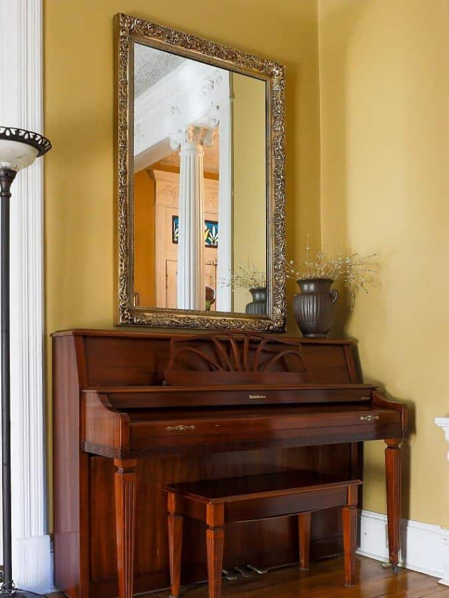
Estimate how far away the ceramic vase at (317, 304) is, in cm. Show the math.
Edges: (315, 278), (315, 337)
Physical size ~ 33.1 cm
Size in pixels = 337 - 278 = 59 px
Focal length ~ 770 px
Depth = focal length * physical size / size in pixels = 770 * 33.1 / 59 = 432.0 cm
